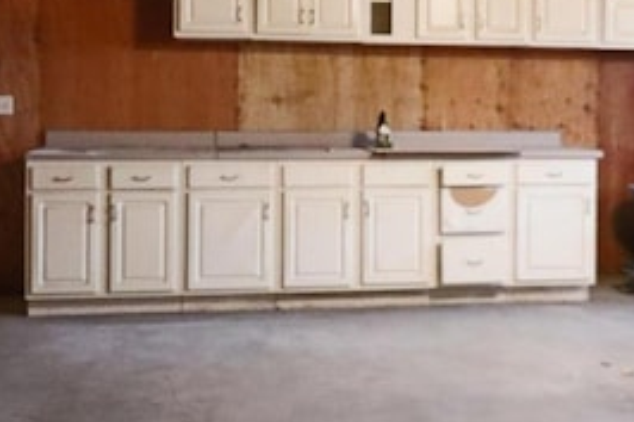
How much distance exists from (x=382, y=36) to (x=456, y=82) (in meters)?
0.66

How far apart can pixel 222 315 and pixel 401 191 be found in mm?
1246

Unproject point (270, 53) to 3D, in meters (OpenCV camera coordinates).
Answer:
(-0.28, -0.99, 7.08)

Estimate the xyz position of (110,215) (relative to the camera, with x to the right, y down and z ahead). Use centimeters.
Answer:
(-113, 3, 631)

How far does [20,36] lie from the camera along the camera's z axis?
702 cm

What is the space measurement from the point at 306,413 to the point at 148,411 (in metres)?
0.60

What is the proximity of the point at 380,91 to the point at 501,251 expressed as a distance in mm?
1345

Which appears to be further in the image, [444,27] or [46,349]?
[444,27]

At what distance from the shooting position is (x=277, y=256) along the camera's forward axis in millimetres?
6450

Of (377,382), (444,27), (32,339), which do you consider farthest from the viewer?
(444,27)

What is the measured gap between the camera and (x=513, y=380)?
15.6 feet

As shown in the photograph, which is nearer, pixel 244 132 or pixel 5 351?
pixel 5 351

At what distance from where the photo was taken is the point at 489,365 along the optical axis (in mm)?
5032

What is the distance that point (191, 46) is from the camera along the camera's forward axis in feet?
23.1

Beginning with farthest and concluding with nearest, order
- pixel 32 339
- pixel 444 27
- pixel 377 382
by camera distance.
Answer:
pixel 444 27 → pixel 32 339 → pixel 377 382

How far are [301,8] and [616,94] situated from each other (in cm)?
225

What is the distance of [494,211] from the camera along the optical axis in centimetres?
658

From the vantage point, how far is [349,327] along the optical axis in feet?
19.7

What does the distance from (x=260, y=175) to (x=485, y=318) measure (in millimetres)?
1506

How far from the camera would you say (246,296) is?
21.5 ft

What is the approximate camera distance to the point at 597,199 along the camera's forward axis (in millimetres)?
7293

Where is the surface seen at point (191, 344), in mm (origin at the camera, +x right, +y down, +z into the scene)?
(-610, 659, 5594)
